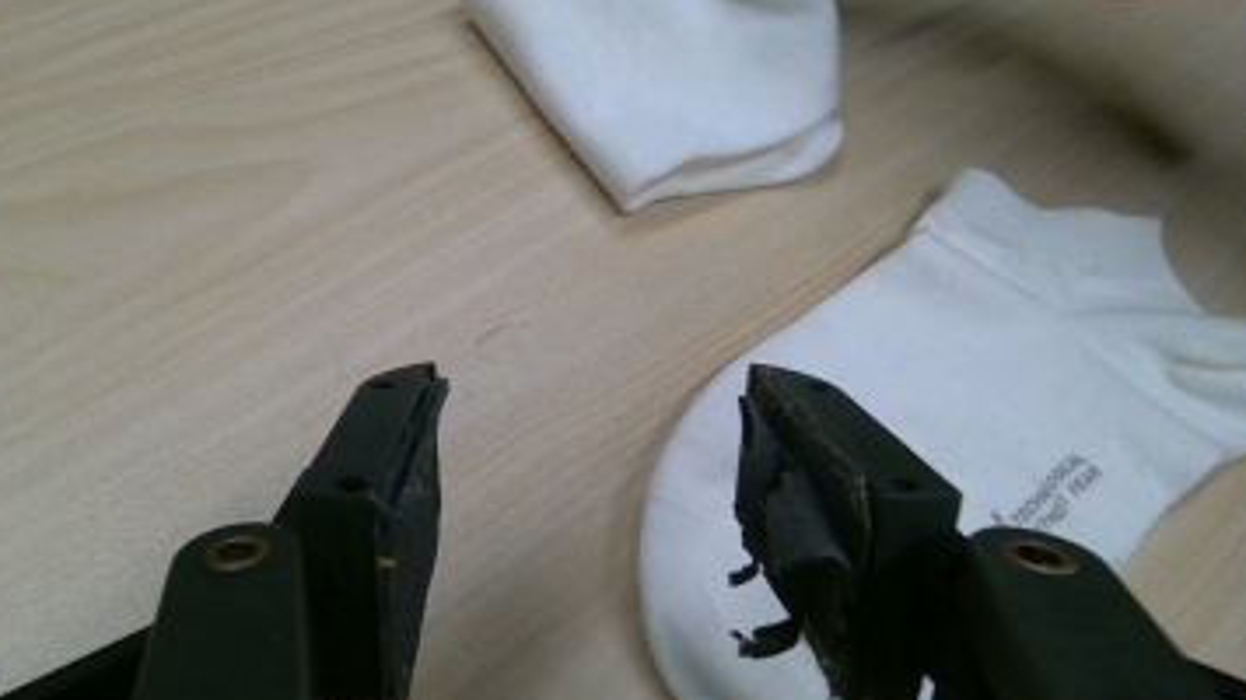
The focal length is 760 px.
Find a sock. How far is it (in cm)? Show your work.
Position in the image: (670, 64)
Edges: (526, 89), (838, 89)
Span in pixels = 838 - 526 = 312 px
Actual span: about 8.2 cm
Distance from the camera = focal length * actual span / span in pixels = 760 * 8.2 / 312 = 20.0 cm
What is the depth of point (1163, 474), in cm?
17.2
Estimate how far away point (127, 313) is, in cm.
14.7
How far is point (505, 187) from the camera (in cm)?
18.2
